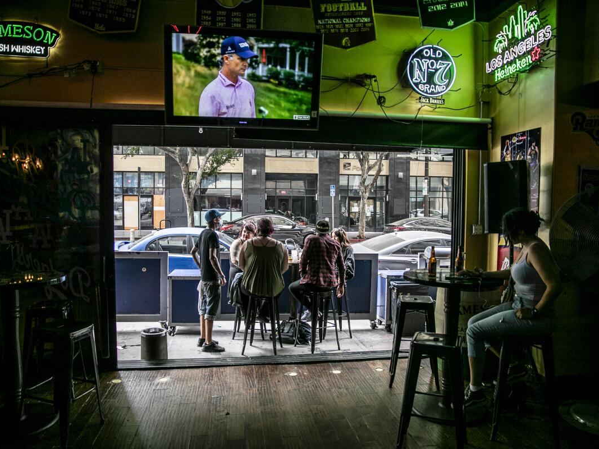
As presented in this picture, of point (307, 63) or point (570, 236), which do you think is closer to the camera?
point (570, 236)

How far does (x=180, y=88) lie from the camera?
3.89 m

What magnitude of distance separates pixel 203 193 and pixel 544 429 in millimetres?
20145

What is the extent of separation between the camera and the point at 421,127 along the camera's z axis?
4.88 m

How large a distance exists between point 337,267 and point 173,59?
3112mm

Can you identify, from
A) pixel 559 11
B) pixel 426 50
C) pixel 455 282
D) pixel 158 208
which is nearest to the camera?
pixel 455 282

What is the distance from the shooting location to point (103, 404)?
3746mm

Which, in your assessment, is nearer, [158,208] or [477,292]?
[477,292]

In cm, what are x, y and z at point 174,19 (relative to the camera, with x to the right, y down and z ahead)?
(-126, -207, 444)

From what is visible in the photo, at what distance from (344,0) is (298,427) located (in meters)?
4.02

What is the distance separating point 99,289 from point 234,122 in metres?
2.14

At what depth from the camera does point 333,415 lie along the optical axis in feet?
11.7

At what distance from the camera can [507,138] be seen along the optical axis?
4780 millimetres

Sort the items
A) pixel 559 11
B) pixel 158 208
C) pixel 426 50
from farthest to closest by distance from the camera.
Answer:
1. pixel 158 208
2. pixel 426 50
3. pixel 559 11

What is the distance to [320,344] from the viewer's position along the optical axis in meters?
5.64

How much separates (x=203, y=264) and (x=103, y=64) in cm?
238

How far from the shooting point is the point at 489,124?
5041mm

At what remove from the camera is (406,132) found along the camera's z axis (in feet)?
15.9

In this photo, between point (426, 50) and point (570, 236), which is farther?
point (426, 50)

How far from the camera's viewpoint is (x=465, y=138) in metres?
4.98

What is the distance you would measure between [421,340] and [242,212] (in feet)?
64.8

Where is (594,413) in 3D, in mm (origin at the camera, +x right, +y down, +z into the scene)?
(2338, 1503, 3499)

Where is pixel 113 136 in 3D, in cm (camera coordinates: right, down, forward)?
(-214, -101, 505)
